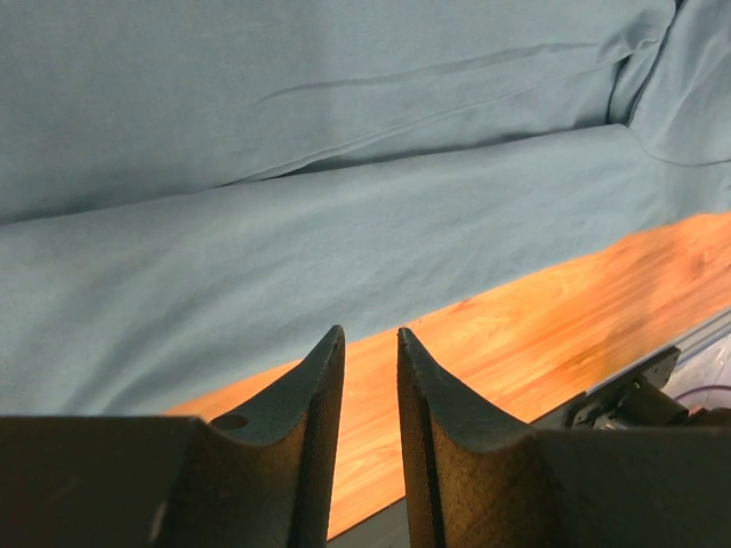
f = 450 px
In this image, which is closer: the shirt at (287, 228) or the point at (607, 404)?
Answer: shirt at (287, 228)
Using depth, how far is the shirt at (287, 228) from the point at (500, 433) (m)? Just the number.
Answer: 0.176
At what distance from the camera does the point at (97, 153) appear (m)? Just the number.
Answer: 0.171
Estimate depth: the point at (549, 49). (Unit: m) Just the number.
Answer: 0.249
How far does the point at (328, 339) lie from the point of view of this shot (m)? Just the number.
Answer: 0.131
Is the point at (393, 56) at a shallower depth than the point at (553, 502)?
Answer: no
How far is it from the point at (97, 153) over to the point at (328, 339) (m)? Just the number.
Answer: 0.122
